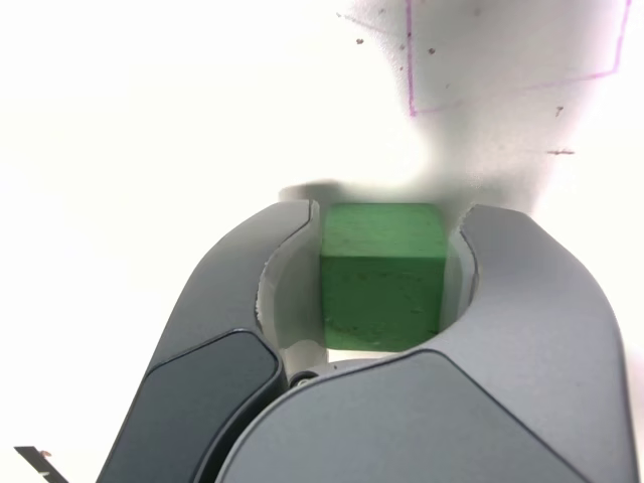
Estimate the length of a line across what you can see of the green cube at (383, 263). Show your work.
Real size ~ 5.1 cm
Endpoints: (381, 350), (385, 203)
Size in pixels = sqrt((385 - 381)**2 + (350 - 203)**2) = 147 px
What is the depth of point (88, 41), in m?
0.131
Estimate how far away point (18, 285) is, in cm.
19.8
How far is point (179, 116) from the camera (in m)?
0.140
